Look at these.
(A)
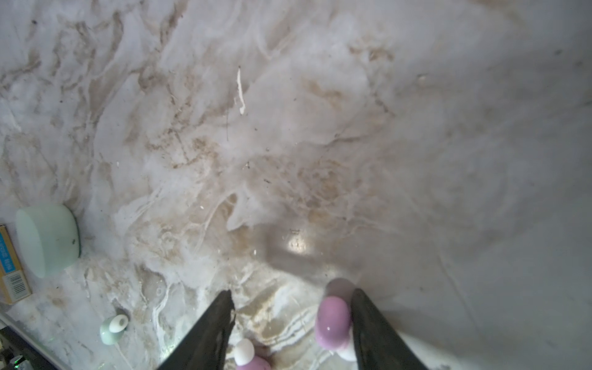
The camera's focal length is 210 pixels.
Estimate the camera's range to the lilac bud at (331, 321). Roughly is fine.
The depth is 9 centimetres.
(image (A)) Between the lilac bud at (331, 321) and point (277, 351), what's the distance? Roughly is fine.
About 5 centimetres.
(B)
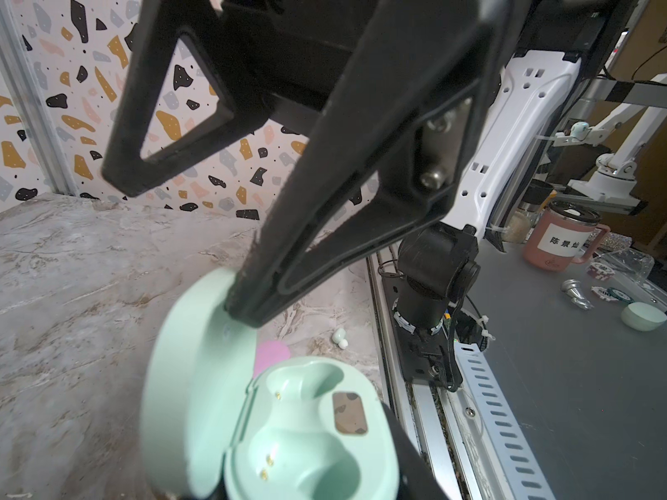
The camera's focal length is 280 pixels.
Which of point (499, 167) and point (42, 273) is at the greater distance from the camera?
Point (42, 273), it's more distant.
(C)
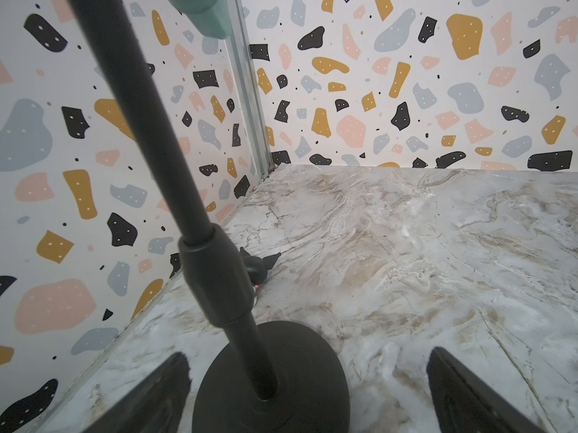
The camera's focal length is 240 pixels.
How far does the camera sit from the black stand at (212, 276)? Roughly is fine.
Looks like 10 centimetres.
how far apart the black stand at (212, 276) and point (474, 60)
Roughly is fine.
They're about 47 centimetres apart.
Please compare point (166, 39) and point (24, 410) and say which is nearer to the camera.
That would be point (24, 410).
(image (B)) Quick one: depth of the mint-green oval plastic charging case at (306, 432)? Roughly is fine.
7 centimetres from the camera.
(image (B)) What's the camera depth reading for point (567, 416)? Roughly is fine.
Looks like 33 centimetres.
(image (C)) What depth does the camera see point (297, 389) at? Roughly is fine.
Point (297, 389) sits about 17 centimetres away.
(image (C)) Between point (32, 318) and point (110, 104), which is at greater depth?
Looks like point (110, 104).
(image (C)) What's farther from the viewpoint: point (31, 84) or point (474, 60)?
Point (474, 60) lies farther out.
